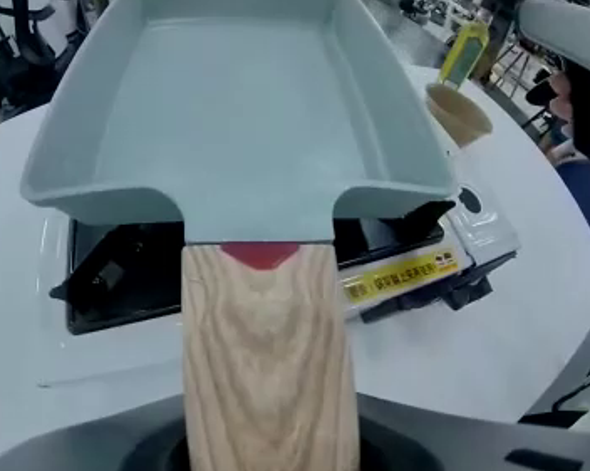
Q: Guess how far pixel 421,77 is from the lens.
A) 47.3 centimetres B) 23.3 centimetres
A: A
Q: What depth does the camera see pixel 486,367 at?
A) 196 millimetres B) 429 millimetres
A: A
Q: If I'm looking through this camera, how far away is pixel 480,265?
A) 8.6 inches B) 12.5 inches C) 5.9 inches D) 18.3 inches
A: C
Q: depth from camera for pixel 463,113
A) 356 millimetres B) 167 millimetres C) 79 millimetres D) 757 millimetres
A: A
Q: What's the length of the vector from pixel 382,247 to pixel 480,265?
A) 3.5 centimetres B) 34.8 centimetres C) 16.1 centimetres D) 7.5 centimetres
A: D
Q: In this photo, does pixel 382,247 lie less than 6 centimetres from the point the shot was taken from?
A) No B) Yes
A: A
